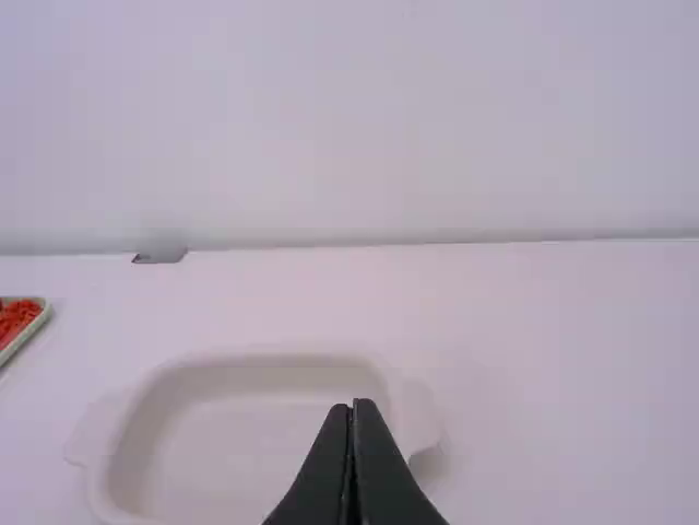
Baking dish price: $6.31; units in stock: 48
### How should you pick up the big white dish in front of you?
Grip it by one of the handles that stick out at its sides, and keep it level as you lift.

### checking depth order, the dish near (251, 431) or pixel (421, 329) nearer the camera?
the dish near (251, 431)

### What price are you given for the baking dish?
The baking dish is priced at $6.31.

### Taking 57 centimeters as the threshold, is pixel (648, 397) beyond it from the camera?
no

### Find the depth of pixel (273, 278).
approximately 51.2 centimeters

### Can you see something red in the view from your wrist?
Yes, at the left edge.

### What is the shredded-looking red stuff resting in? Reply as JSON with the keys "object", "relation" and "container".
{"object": "red shredded-looking stuff", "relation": "in", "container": "small pale tray"}

